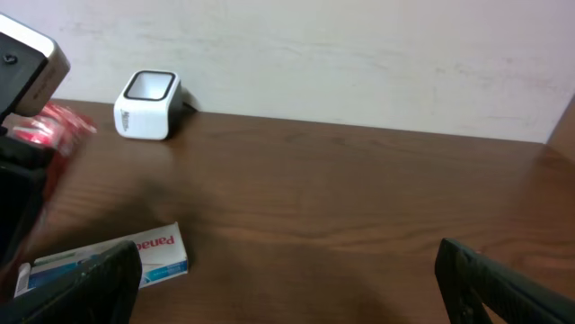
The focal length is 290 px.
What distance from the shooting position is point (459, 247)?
0.09m

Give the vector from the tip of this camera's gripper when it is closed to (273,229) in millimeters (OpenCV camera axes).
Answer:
(-13, 43, 235)

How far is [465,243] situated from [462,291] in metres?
0.30

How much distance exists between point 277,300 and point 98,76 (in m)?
0.56

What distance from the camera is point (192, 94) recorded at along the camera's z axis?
1.914 ft

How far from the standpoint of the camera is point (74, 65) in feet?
1.85

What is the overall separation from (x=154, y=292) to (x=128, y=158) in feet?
0.79

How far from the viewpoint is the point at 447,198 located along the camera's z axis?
16.12 inches

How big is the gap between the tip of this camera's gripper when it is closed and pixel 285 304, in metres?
0.18

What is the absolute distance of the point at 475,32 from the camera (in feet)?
1.68

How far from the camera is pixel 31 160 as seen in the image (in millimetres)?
160

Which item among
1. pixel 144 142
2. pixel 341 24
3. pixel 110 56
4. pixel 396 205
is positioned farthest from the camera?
pixel 110 56

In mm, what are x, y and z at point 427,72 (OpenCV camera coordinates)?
(268, -166, 546)

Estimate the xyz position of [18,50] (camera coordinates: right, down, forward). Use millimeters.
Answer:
(-126, -52, 137)

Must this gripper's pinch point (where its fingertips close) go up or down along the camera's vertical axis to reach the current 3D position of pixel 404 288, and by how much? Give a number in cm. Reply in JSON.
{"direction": "down", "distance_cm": 8.7}

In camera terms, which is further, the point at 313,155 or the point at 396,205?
the point at 313,155

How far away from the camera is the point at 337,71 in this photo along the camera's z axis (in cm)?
55.1

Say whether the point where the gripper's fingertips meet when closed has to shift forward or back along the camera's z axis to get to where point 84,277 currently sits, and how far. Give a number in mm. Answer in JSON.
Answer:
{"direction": "back", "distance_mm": 25}

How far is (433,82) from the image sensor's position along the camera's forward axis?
1.820 ft

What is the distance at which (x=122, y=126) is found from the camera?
0.47 metres

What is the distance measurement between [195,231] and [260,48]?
36.2cm

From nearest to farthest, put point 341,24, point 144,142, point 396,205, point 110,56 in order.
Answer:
point 396,205 → point 144,142 → point 341,24 → point 110,56

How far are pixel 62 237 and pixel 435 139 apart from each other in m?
0.61

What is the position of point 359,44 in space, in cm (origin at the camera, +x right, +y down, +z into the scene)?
(13.6, -21.1, 52.7)

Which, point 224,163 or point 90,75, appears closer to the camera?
point 224,163

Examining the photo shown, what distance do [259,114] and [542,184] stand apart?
504 millimetres
